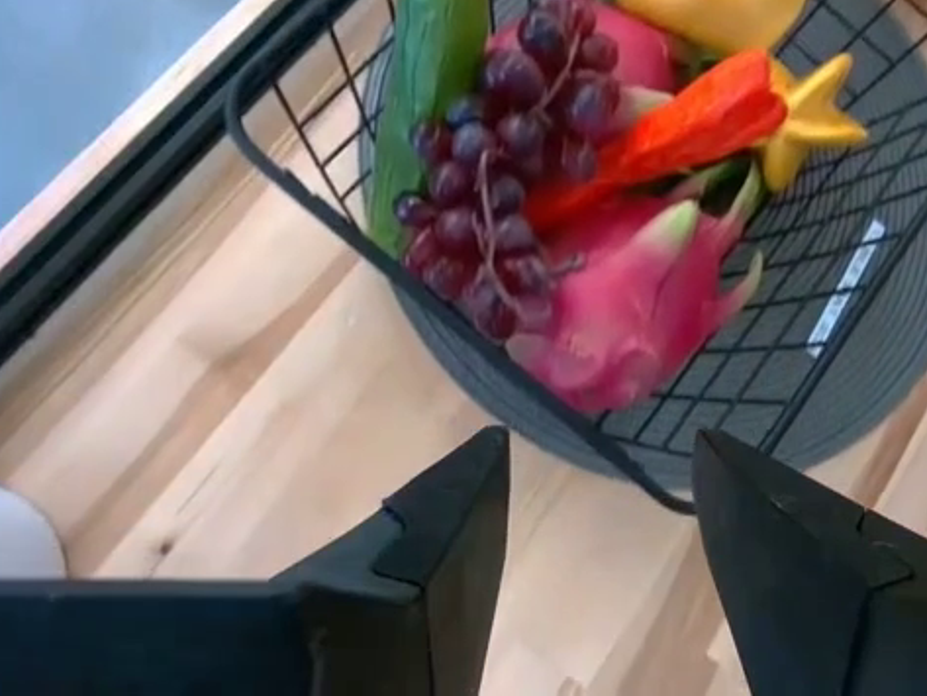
* **Euclidean distance to the cucumber from fingertips:** 7.6 inches
* **lateral move to align with the pink dragon fruit @ (639, 304):** Right 0.9 inches
